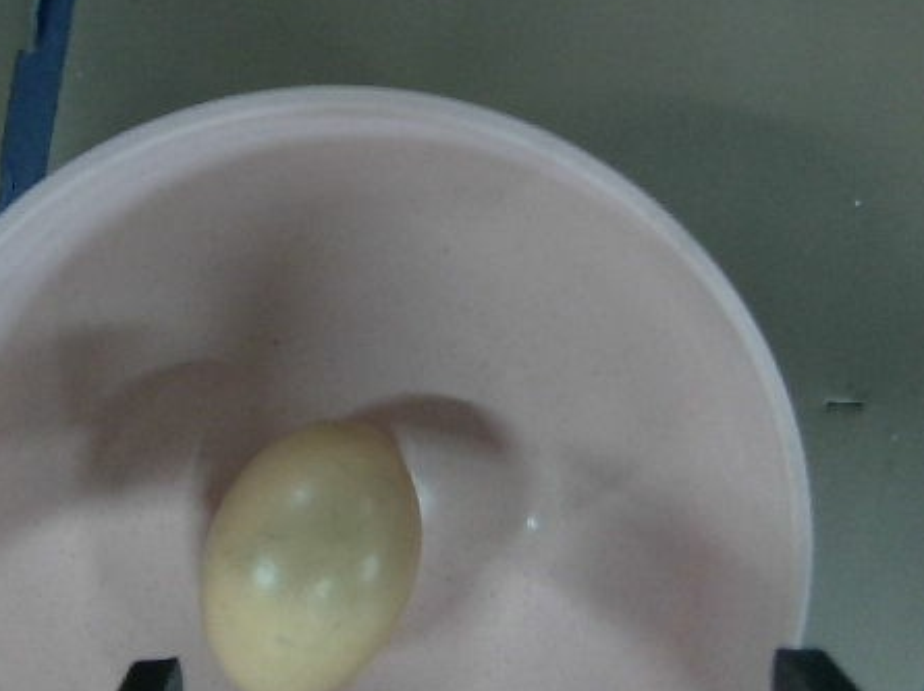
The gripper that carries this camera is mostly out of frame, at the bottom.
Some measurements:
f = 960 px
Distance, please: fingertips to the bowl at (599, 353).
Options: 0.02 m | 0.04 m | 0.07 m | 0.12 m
0.07 m
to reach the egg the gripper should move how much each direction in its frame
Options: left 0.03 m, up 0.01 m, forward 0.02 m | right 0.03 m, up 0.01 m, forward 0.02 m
left 0.03 m, up 0.01 m, forward 0.02 m
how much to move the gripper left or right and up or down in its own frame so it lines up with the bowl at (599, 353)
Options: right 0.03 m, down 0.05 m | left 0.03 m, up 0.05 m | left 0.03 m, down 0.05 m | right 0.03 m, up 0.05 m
right 0.03 m, up 0.05 m
